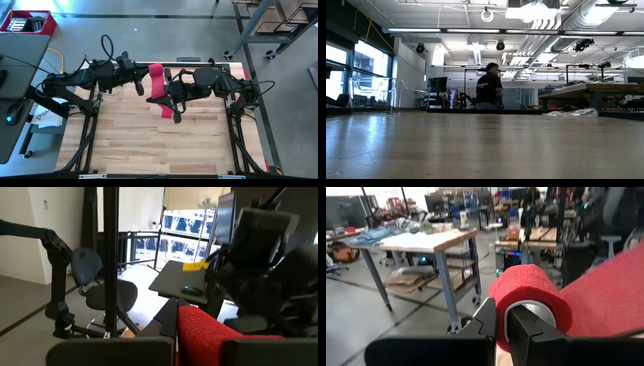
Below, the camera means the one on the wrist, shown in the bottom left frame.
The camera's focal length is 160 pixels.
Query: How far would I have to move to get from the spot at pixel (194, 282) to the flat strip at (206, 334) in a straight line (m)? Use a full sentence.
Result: The straight-line distance between the spot at pixel (194, 282) and the flat strip at (206, 334) is 1.03m.
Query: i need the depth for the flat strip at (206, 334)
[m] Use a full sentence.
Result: Along the camera's viewing axis, the flat strip at (206, 334) is 0.06m out.
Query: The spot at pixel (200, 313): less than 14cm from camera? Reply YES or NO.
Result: YES
